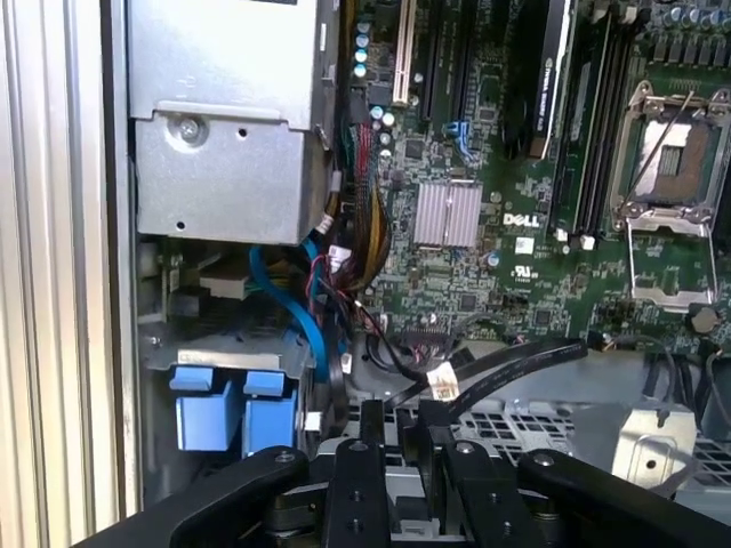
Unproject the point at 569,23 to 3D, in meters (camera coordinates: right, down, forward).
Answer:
(0.103, -0.130, 0.227)

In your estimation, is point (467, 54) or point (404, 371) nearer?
point (467, 54)

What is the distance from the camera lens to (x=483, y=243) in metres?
0.32

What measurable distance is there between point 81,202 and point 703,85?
444mm

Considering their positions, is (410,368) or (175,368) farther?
(410,368)

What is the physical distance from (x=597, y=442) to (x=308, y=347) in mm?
200

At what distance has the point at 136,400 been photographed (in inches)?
7.40

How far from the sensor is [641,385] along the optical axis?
0.36 meters

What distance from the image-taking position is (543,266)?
328mm

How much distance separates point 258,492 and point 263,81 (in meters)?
0.13

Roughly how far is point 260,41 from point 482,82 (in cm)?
18.8

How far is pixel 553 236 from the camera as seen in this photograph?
323 millimetres

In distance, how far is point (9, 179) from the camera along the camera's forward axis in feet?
1.05

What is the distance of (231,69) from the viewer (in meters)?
0.16

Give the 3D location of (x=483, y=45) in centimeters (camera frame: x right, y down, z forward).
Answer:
(7.7, -15.4, 29.4)

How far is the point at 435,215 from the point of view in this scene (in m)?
0.31

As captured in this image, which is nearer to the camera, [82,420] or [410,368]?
[82,420]

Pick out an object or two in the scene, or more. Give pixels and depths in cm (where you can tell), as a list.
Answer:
- black wire [514,362]
- perforated metal plate [525,425]: 34.5 cm
